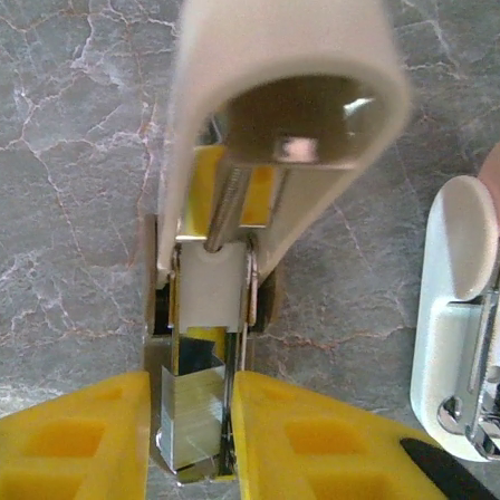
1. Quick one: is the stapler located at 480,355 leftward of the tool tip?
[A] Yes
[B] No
[B]
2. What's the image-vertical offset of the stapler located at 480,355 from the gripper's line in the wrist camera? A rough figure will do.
1 cm up
